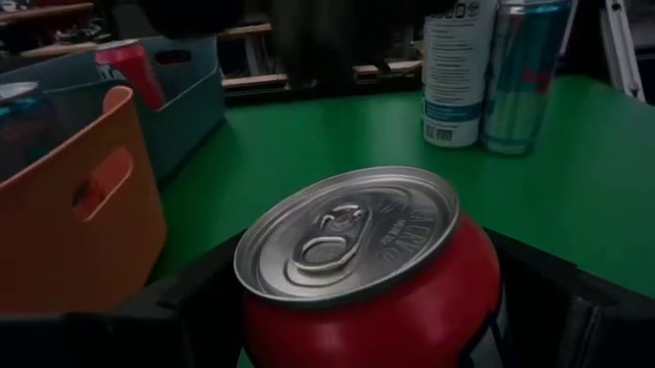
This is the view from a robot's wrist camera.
(1) If this image were projected onto a thin translucent screen, which side of the red soda can located at 121,55 would the blue can located at 530,19 seem to be on, left or right, to someone standing behind the screen?
Solution: left
(2) To make the red soda can located at 121,55's bounding box enclose the white can located at 457,30 as well, do you extend it on the right or left side?
Solution: right
(3) If this image were split down the middle into two tiles, which tile would lack the blue can located at 530,19, right or left?
Solution: left
(4) Swinging the camera left or right would put the white can located at 457,30 farther from the centre of view. Which is it?
Solution: left
